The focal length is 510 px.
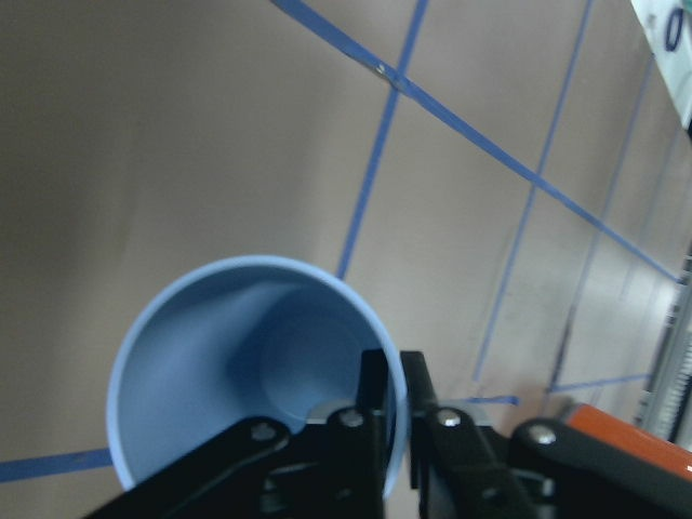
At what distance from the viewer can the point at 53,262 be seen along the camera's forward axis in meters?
0.205

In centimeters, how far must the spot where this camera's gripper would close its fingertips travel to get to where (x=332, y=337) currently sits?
6.9

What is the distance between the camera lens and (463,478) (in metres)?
0.092

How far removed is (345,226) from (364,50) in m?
0.105

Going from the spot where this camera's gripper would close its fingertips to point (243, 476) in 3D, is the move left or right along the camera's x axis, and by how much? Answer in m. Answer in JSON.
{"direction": "left", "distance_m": 0.033}

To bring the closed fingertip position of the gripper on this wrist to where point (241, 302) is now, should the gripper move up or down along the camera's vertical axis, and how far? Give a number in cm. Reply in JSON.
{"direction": "up", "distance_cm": 2.3}

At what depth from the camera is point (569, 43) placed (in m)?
0.472

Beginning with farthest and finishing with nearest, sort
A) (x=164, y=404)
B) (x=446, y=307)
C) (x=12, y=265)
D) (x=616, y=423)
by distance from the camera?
(x=616, y=423)
(x=446, y=307)
(x=12, y=265)
(x=164, y=404)

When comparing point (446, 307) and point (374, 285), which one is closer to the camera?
point (374, 285)

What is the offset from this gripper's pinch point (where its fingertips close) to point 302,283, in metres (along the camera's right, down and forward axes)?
(-0.030, -0.029, 0.021)

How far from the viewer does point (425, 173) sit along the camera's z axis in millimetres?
367

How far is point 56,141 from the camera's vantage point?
0.633ft

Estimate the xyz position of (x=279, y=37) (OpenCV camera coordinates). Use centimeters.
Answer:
(-3.7, -10.9, 24.9)

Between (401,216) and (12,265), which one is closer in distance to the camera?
(12,265)

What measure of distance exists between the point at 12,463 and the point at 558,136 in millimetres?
504

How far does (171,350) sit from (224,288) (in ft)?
0.088

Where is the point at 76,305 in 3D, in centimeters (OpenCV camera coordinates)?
(-11.9, 2.0, 21.6)

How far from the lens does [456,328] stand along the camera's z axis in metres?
0.468

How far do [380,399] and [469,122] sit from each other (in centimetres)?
31.0

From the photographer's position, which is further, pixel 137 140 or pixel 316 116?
pixel 316 116

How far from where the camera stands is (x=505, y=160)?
44.5 centimetres

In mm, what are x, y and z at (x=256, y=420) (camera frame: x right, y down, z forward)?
(-22, 36, 112)

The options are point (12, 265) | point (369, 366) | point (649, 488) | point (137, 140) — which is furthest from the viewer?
point (137, 140)

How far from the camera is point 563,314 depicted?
0.674 metres

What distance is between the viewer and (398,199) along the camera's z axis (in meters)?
0.353

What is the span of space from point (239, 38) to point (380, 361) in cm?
17.0
